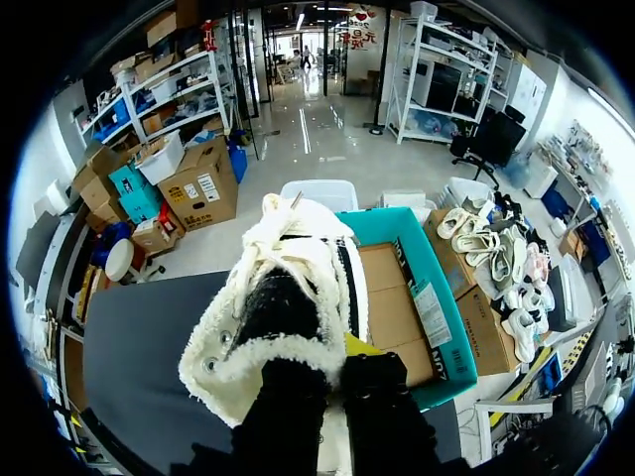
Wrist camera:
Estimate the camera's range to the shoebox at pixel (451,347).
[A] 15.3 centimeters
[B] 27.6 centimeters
[B]

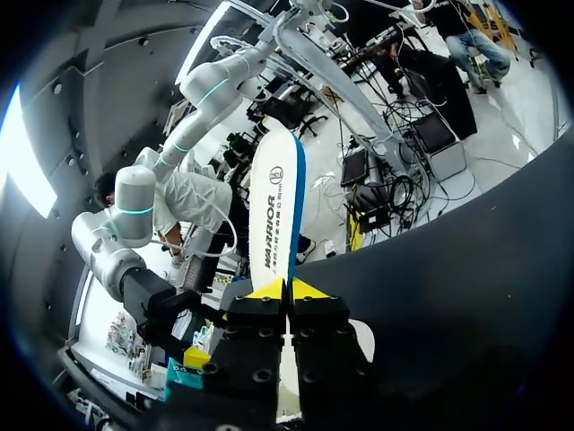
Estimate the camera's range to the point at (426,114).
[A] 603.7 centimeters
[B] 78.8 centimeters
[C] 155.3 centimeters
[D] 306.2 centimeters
[B]

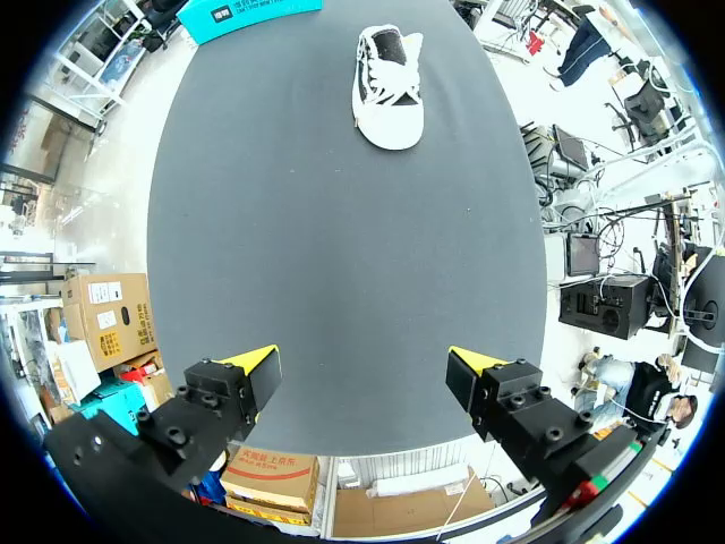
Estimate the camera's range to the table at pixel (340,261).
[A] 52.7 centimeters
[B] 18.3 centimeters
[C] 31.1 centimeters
[C]

